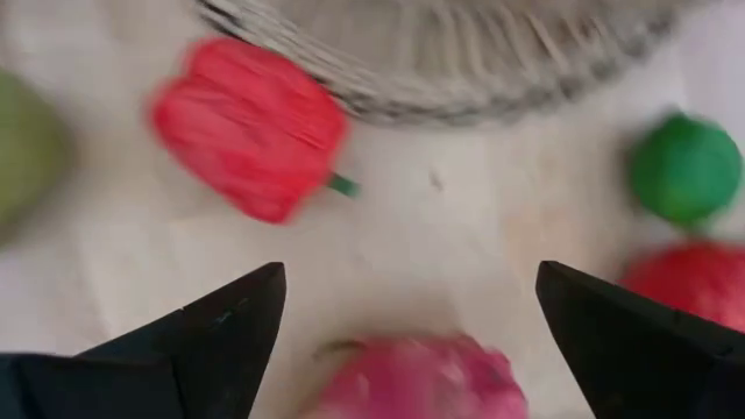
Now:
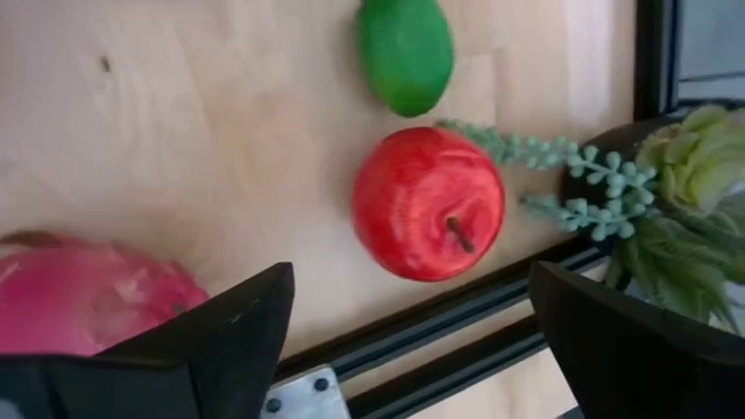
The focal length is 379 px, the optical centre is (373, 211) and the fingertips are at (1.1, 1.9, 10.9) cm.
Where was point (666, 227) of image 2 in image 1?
out of view
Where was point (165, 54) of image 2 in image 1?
[478, 174]
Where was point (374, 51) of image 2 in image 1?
[666, 173]
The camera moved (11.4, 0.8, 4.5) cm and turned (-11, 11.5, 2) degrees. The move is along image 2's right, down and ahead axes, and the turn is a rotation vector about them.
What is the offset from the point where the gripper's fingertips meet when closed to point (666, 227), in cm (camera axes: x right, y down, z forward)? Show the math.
Same point in image 1: out of view, so can't triangulate
Depth by eye ≈ 20.7 cm
Right of the camera ≈ 16.2 cm
Down from the camera ≈ 0.9 cm
Offset = (right, down, depth) − fingertips = (16.2, 0.9, 20.7) − (1.1, 1.9, 10.9) = (15.1, -1.0, 9.8) cm
Between the fingers? no
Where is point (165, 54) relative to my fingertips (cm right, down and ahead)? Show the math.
Same point in image 1: (478, 174)
Lens distortion: small
Corrected for the turn = (478, 174) rotated by (11, -11.5, -2) degrees = (399, 98)
Disparity in x = 399 − 165 = 234 px
Pixels from centre = 399 − 373 = 26 px
Depth = (focal length × move right − pixels from centre × move ahead) ÷ disparity = (379 × 11.4 − 26 × 4.5) ÷ 234 = (4320.6 − 117) ÷ 234 = 4203.6 ÷ 234 = 18.0 cm
Right of the camera = (x − centre x) × depth ÷ focal length = (165 − 373) × 18.0 ÷ 379 = -9.9 cm
Down from the camera = (y − centre y) × depth ÷ focal length = (54 − 211) × 18.0 ÷ 379 = -7.5 cm
Offset = (right, down, depth) − fingertips = (-9.9, -7.5, 18.0) − (1.1, 1.9, 10.9) = (-11.0, -9.4, 7.1) cm
Between the fingers? no
